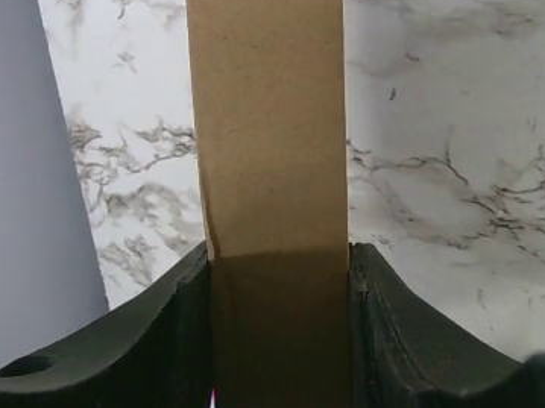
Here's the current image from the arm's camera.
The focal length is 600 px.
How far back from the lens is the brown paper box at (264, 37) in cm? 11.9
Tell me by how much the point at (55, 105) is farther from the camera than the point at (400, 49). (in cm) 22.3
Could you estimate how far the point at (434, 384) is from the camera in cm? 6.2
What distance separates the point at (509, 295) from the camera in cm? 26.6
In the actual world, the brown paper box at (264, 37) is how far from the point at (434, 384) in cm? 8.0
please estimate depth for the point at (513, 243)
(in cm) 25.7
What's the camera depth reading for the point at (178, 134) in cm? 37.6
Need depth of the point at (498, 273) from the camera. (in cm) 26.6
